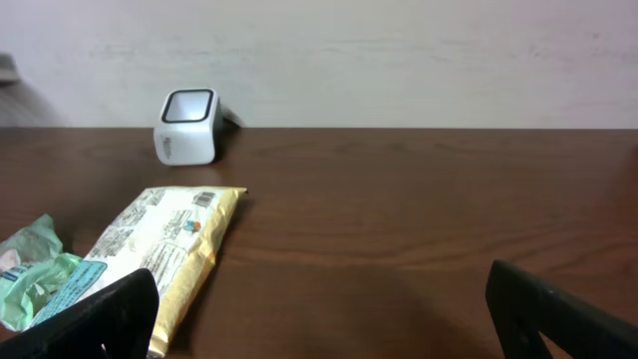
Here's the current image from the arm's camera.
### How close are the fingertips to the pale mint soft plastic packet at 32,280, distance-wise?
29.7 cm

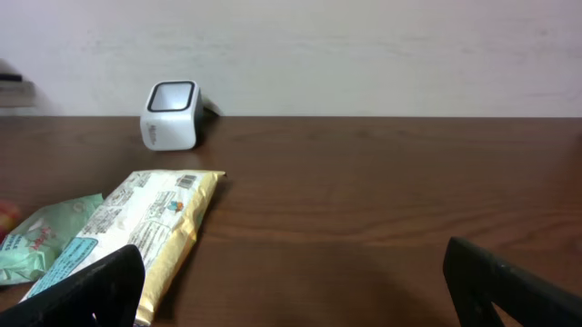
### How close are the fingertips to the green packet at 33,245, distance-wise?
30.1 cm

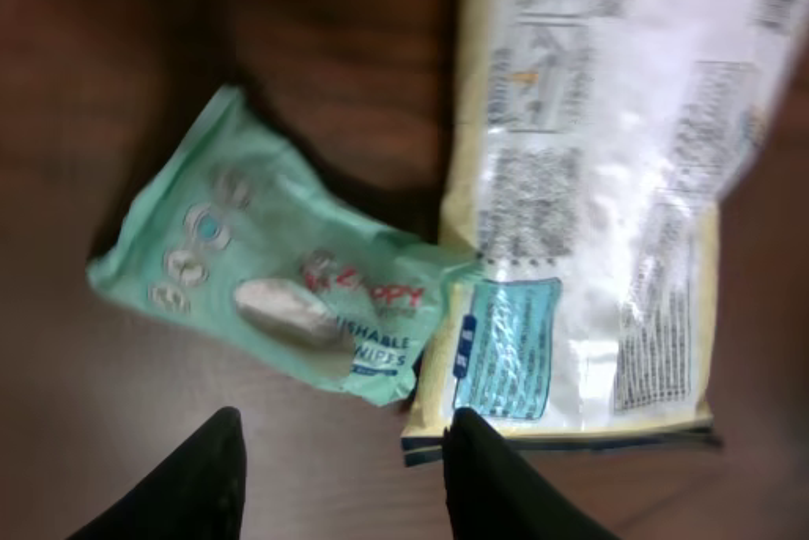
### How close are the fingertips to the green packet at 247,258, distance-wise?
7.4 cm

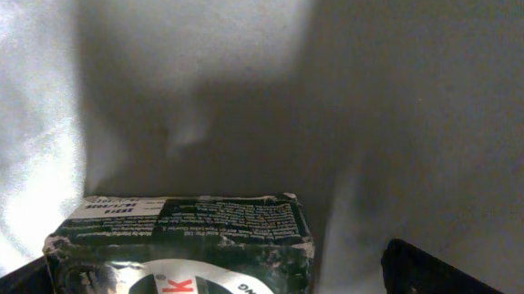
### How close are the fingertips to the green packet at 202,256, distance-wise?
3.2 cm

